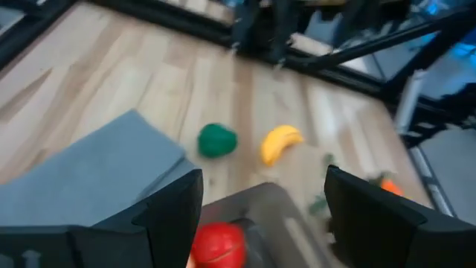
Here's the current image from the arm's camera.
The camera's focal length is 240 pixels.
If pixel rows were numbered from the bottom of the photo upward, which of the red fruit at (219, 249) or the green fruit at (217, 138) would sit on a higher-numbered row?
the green fruit
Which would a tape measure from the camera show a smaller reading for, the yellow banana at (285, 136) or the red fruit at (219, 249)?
the red fruit
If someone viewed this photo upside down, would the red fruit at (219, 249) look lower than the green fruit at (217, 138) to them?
no
